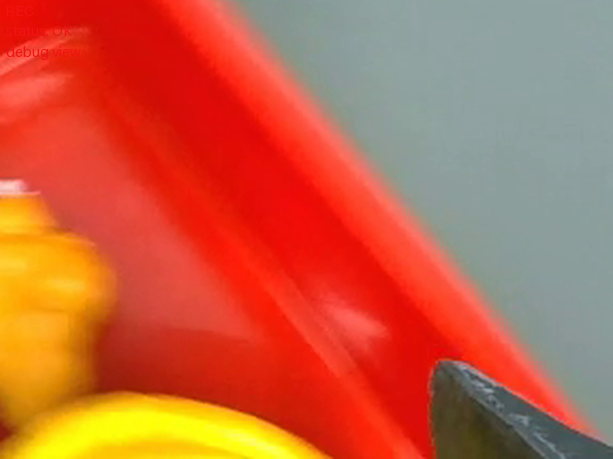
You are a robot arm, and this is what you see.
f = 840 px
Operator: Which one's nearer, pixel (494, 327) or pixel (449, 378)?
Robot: Pixel (449, 378)
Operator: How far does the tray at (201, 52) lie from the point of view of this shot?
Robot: 28.1 cm
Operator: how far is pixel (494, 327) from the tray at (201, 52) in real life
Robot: 12.9 cm
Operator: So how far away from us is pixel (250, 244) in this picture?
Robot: 32.7 cm
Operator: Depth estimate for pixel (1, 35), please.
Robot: 33.4 cm
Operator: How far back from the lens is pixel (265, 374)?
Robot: 31.4 cm
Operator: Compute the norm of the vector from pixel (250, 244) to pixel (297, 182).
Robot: 5.7 cm
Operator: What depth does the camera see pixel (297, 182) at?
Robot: 27.7 cm
